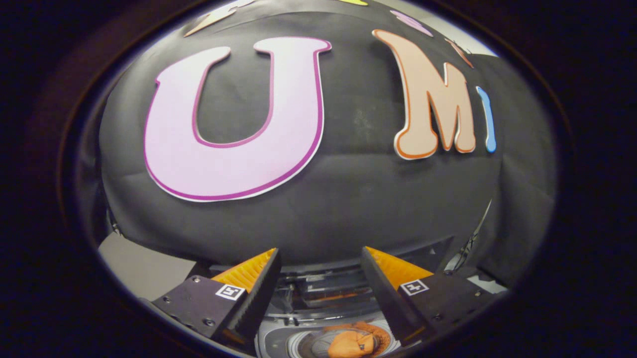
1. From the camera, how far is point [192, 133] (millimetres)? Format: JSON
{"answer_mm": 145}
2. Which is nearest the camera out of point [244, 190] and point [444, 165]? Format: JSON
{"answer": "point [244, 190]"}
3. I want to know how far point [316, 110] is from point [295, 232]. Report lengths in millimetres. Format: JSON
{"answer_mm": 189}
